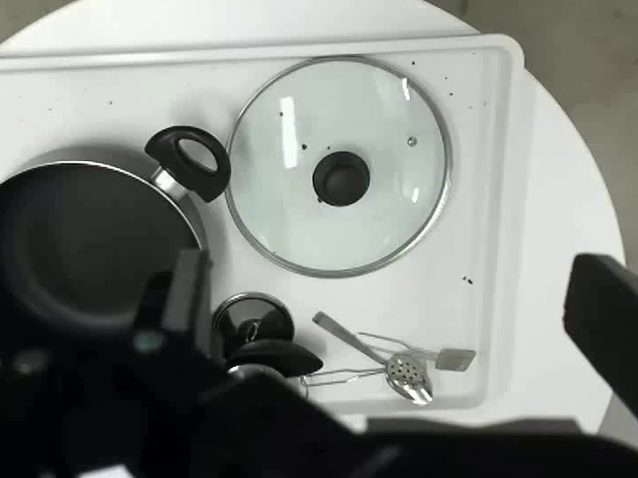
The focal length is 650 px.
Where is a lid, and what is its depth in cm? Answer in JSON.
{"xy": [306, 187], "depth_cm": 72.2}
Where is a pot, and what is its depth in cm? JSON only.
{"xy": [79, 246], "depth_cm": 74.1}
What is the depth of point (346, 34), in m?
0.667
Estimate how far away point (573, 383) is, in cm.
77.2
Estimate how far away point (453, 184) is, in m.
0.719
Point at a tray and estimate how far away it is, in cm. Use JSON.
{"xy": [173, 89], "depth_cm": 69.2}
